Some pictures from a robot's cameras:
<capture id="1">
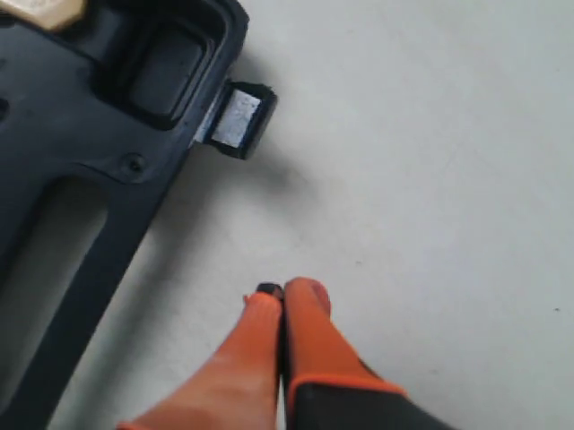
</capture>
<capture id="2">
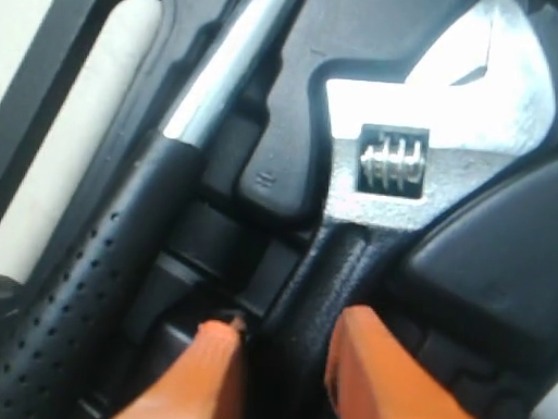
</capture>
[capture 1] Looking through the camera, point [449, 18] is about 19.0 centimetres away.
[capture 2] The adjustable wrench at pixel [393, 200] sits 12.3 centimetres from the camera.
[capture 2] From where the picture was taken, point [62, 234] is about 15.0 centimetres away.
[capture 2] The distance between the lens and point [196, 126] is 13.1 centimetres.
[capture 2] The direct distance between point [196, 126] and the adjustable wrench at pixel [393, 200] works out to 5.1 centimetres.
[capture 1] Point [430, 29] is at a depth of 18.9 centimetres.
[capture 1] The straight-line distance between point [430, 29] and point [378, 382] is 16.1 centimetres.
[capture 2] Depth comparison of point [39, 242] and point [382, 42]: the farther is point [39, 242].
